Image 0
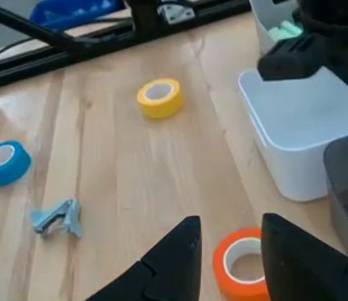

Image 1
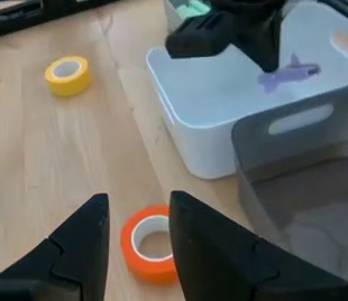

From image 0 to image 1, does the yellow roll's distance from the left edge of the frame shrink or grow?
shrink
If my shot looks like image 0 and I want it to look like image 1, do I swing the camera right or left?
right
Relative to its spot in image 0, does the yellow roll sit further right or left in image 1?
left
